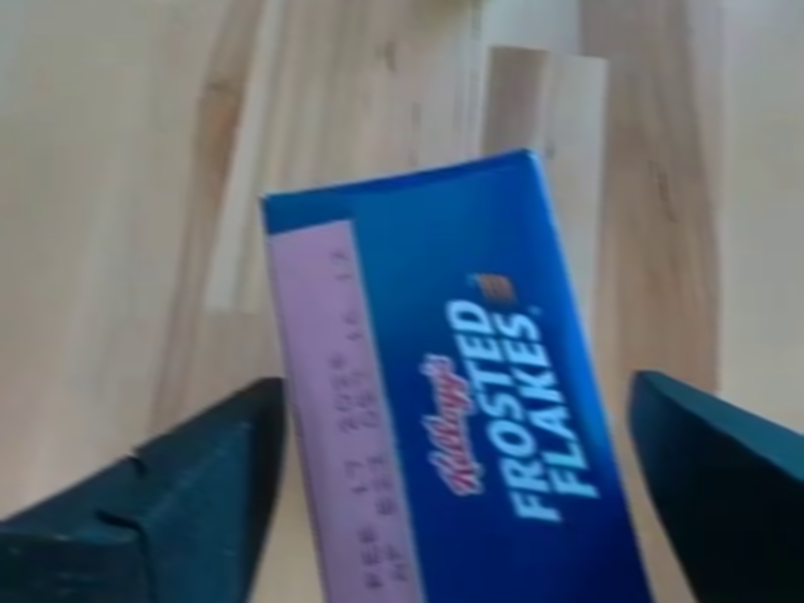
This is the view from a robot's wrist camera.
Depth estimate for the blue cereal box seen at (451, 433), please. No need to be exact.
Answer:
About 3 inches from the camera.
